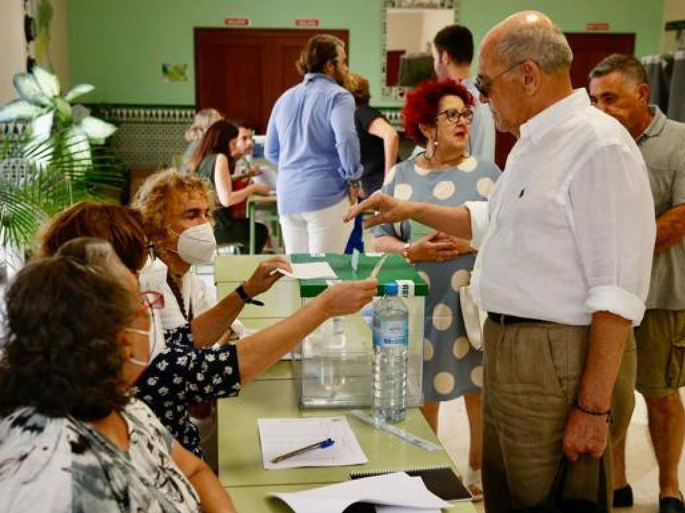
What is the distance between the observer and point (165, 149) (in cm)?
1035

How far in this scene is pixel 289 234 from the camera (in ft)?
15.8

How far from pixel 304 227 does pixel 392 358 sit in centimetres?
278

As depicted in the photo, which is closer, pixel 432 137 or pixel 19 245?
pixel 432 137

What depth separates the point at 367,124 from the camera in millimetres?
5157

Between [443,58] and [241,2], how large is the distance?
6.89 metres

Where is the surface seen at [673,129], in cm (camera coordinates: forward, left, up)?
(272, -110, 42)

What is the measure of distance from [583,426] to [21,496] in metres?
1.24

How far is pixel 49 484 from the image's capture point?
3.53 ft

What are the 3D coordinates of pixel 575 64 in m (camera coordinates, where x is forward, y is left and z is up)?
(10.81, -3.08, 2.54)

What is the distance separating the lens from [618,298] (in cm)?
172

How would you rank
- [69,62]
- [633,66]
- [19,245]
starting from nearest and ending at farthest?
[633,66] < [19,245] < [69,62]

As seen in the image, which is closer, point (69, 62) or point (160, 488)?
point (160, 488)

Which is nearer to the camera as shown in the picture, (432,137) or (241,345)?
(241,345)

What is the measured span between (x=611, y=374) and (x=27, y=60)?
22.1 feet

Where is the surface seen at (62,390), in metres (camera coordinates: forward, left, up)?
(1.14, 0.39, -0.19)

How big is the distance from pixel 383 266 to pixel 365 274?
0.43ft

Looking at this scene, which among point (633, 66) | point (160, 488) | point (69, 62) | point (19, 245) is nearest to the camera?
point (160, 488)

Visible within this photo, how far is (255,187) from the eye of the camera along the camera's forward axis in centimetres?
612

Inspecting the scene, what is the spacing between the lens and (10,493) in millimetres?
1070

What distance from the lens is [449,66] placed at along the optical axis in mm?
3865

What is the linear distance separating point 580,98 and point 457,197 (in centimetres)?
104

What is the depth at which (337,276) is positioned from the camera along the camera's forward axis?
2.08 m
